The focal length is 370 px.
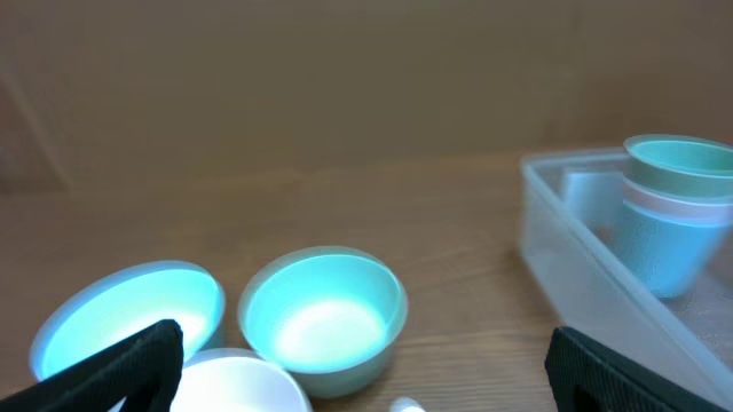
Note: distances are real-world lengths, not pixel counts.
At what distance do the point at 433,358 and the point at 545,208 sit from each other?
154 millimetres

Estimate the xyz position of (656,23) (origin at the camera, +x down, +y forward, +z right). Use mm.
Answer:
(-274, 549, 430)

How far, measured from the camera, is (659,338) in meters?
0.20

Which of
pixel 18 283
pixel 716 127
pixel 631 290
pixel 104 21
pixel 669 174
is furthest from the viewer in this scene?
pixel 716 127

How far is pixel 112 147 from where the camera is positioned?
0.57 metres

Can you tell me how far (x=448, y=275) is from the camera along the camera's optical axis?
36.8 cm

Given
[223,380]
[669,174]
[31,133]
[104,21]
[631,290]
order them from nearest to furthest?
[631,290], [223,380], [669,174], [104,21], [31,133]

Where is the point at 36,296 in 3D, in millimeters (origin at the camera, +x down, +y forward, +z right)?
(91, 373, -336)

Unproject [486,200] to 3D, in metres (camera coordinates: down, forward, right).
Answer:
(-0.008, 0.488, 0.155)

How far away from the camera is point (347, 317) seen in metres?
0.32

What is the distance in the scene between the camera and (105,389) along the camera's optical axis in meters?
0.07

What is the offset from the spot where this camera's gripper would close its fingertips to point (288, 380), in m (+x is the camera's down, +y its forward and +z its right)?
(0.070, 0.125, -0.047)

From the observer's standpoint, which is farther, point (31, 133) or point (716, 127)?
point (716, 127)

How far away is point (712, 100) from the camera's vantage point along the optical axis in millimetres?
621

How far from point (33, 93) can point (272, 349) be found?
1.763 ft

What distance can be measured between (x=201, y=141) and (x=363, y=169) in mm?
257

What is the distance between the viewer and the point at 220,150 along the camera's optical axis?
586 millimetres

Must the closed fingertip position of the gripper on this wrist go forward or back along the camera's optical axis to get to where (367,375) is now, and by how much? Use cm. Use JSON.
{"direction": "forward", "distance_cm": 16.0}

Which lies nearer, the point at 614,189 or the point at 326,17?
the point at 614,189

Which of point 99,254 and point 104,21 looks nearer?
point 99,254

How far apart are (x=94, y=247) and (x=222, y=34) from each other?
1.046ft

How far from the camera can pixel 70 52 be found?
498 millimetres

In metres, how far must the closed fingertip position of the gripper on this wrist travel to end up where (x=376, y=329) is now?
0.23

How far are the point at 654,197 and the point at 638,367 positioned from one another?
0.27 meters

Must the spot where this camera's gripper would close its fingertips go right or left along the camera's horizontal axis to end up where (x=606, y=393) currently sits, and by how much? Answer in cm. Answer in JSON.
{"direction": "right", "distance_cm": 4.8}

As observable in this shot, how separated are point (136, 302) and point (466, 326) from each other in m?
0.28

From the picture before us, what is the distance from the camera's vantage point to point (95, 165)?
581 millimetres
